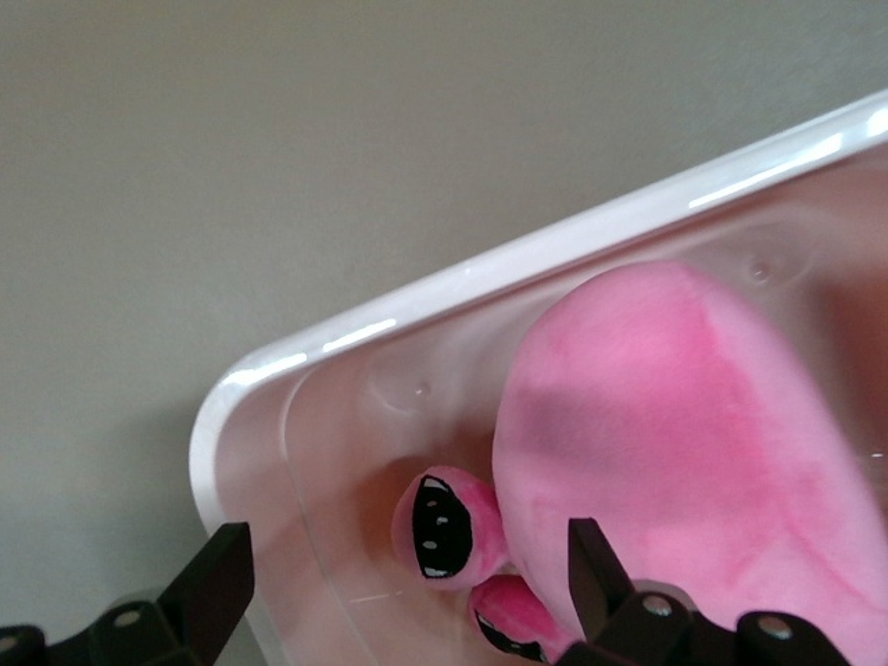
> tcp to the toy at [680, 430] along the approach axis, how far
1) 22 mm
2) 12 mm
1) 22 mm
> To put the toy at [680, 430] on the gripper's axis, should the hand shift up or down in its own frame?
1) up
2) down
1) up
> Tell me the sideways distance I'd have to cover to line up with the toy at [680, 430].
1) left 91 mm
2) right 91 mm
2) right 91 mm
